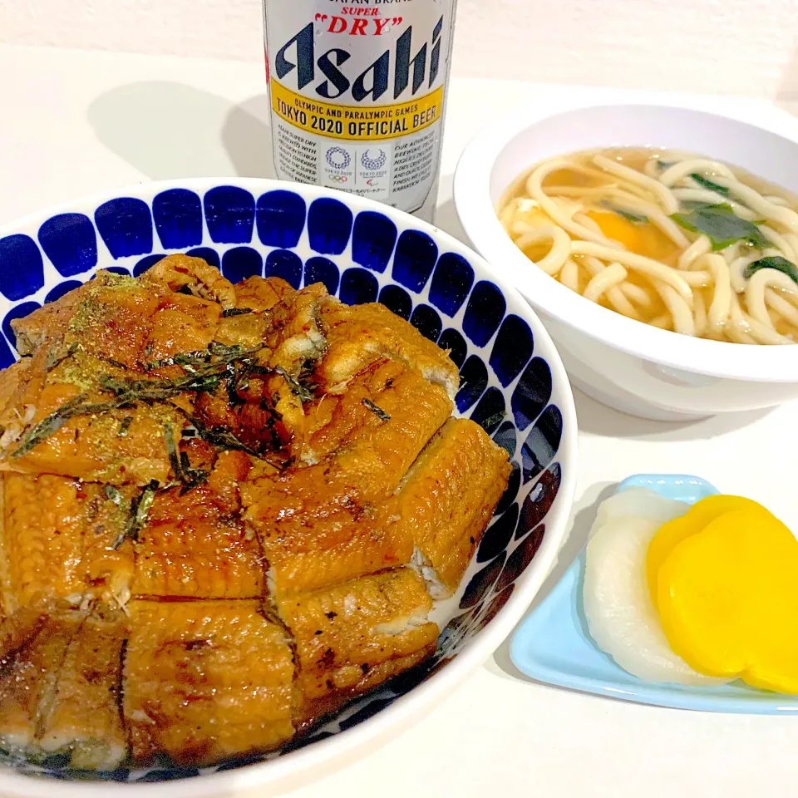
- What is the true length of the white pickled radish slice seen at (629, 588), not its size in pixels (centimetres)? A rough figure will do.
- Tip to tip, the white pickled radish slice seen at (629, 588) measures about 5 centimetres.
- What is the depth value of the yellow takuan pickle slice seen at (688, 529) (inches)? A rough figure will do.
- The camera is separated from the yellow takuan pickle slice seen at (688, 529) by 10 inches.
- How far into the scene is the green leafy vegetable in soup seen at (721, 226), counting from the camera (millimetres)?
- The camera sees the green leafy vegetable in soup seen at (721, 226) at a depth of 348 millimetres.
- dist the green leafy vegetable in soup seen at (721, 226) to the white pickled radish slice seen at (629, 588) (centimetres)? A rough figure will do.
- The green leafy vegetable in soup seen at (721, 226) and the white pickled radish slice seen at (629, 588) are 15 centimetres apart.
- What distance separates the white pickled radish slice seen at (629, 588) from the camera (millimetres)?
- The white pickled radish slice seen at (629, 588) appears at a camera distance of 257 millimetres.
